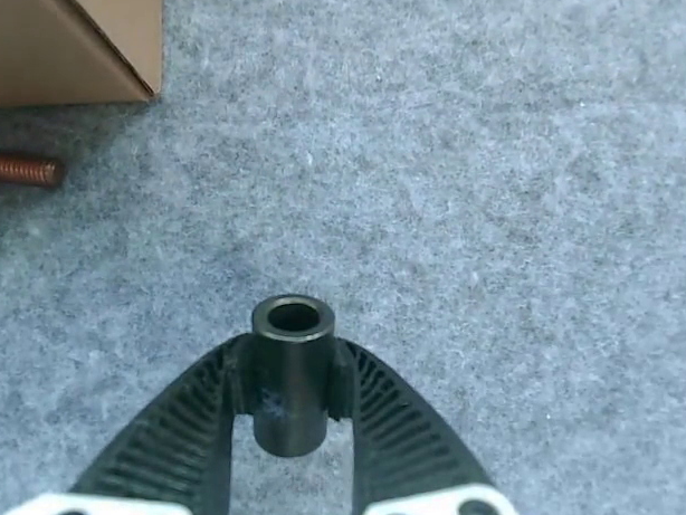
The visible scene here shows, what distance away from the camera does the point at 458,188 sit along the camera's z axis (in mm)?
142

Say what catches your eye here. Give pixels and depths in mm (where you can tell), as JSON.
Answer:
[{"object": "tabletop", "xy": [488, 159], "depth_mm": 142}, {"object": "sleeve", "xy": [291, 372]}]

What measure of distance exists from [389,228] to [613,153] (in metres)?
0.07

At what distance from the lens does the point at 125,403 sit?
0.462 ft

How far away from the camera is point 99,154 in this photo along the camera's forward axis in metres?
0.15

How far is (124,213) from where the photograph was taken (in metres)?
0.15

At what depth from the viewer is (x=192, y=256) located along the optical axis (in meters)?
0.14

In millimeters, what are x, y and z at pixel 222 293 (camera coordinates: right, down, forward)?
(-34, 10, 142)

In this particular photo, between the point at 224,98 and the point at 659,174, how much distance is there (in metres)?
0.13

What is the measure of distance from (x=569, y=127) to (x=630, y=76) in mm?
25

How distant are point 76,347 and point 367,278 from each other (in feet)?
0.27

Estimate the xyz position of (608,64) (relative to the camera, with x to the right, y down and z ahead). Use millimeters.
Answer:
(77, -56, 145)

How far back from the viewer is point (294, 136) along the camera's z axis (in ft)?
0.48

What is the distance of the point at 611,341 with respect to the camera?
136mm

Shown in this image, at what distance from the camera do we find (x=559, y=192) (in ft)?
0.46
